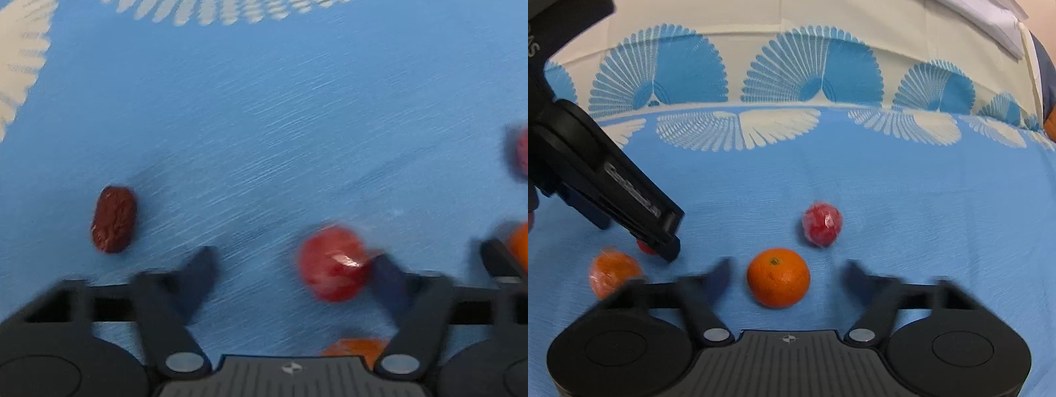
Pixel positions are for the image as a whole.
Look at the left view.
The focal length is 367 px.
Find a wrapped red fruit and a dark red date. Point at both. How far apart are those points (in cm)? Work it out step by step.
Wrapped red fruit: pixel (333, 269), depth ≈ 13.7 cm
Dark red date: pixel (114, 218), depth ≈ 15.1 cm
Gap across the image ≈ 9.8 cm
Depth gap = 15.1 − 13.7 = 1.4 cm
Straight-line distance = √(gap across the image² + depth gap²) = √(9.8² + 1.4²) = 9.9 cm
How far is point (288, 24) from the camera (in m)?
0.203
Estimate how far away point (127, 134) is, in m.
0.180
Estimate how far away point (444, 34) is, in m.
0.202
